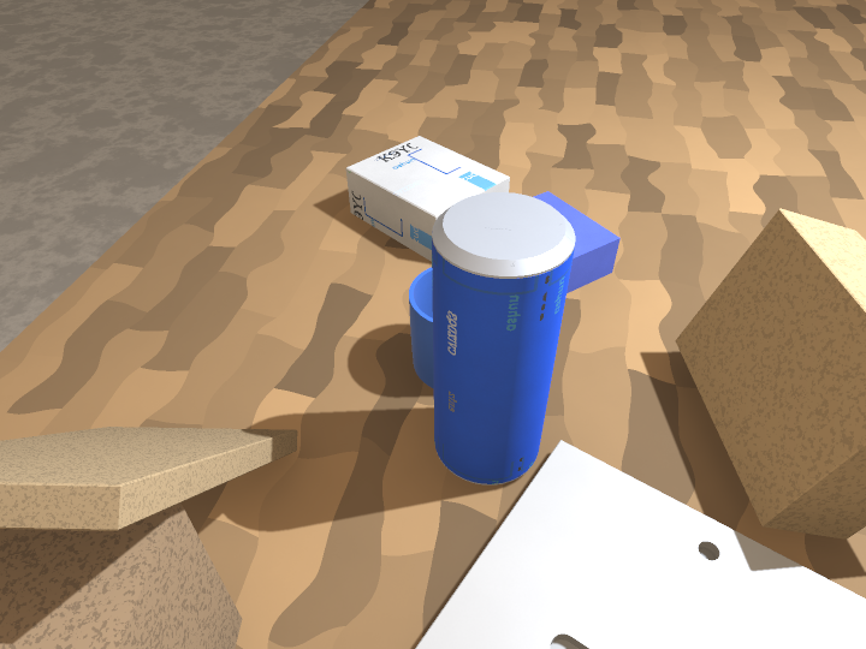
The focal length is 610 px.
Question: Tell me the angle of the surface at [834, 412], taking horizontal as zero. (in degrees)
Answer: about 72°

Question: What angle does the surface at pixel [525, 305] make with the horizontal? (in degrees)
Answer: about 90°

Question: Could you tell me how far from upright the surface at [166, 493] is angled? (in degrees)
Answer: about 0°

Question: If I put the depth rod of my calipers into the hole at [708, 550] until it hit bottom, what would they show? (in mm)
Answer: about 7 millimetres

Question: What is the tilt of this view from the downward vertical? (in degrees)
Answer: about 48°

